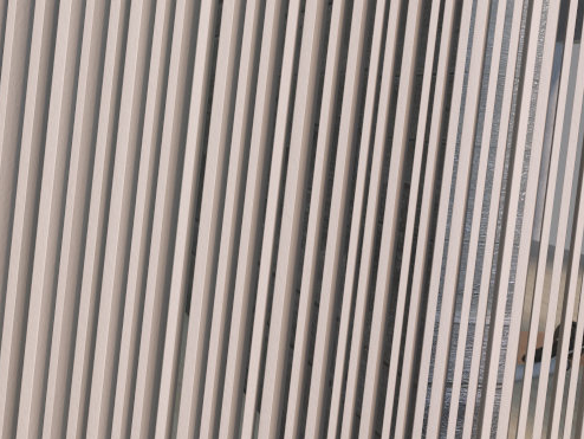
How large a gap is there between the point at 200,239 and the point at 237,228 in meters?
0.06

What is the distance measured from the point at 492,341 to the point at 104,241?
0.59 metres

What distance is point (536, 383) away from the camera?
4179 millimetres

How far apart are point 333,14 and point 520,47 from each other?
745mm

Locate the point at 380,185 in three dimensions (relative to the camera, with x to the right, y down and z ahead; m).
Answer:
(0.13, -0.05, 1.53)

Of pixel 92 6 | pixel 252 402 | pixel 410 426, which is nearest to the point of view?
pixel 92 6

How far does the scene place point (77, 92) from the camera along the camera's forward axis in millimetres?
1397

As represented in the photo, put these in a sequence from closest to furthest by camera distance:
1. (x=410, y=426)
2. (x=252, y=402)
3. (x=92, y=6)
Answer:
(x=92, y=6) → (x=252, y=402) → (x=410, y=426)

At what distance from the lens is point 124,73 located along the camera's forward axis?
141 cm

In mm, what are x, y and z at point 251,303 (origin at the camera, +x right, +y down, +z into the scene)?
(-57, 120, 1525)

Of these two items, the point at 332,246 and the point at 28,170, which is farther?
the point at 332,246

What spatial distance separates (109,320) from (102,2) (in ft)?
1.38

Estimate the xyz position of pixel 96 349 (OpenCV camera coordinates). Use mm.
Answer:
(-259, 173, 1444)

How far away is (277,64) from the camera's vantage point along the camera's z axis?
1492mm

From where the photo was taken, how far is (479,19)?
4.98ft

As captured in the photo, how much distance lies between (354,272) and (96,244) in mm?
361

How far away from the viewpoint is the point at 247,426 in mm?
1501

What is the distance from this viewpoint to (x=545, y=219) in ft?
5.18

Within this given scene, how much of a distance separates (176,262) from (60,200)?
0.56ft

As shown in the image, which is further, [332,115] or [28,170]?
[332,115]

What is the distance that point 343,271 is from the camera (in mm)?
2670

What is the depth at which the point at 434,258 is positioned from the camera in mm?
1545

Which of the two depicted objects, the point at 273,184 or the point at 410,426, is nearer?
the point at 273,184
